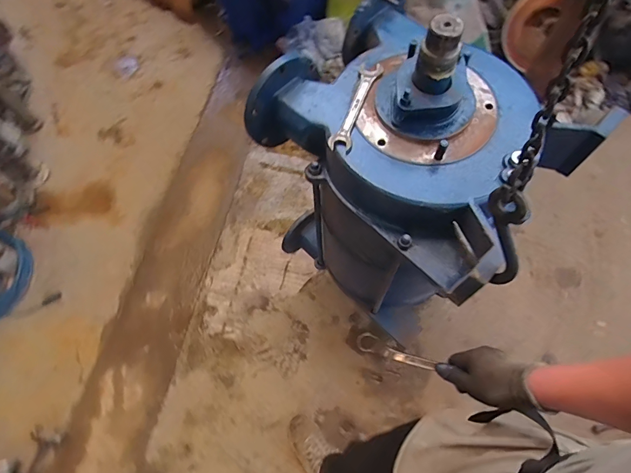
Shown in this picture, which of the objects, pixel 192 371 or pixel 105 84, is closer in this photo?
pixel 192 371

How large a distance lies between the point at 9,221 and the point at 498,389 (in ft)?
6.579

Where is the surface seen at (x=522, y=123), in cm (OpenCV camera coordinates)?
(36.2, -19.8, 66.3)

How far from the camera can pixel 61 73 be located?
207.5cm

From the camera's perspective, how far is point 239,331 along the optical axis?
4.842 feet

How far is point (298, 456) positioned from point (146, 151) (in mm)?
1491

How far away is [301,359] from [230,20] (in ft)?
5.613

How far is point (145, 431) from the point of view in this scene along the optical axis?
134.4 cm

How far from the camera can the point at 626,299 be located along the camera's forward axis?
1.517m

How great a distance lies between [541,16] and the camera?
1.851 metres

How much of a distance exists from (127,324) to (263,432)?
0.680 meters

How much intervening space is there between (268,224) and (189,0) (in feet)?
4.958

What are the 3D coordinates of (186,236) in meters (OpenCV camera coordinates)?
(-0.564, -0.001, 1.656)

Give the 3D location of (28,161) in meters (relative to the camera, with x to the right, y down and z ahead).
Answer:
(-1.388, -0.364, 1.829)

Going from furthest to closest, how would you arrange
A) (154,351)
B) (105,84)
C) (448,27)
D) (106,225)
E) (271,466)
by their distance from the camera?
(105,84) > (106,225) > (154,351) > (271,466) > (448,27)

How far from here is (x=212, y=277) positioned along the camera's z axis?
157.3 cm

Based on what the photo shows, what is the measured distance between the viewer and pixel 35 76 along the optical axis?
2.039 meters

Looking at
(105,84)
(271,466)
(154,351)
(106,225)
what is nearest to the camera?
(271,466)

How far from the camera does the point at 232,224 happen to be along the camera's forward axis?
1672 millimetres

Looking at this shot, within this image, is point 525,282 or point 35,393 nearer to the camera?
point 35,393

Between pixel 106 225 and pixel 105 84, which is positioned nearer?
pixel 106 225

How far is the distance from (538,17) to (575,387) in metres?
2.027

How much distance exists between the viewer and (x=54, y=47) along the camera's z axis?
2129mm
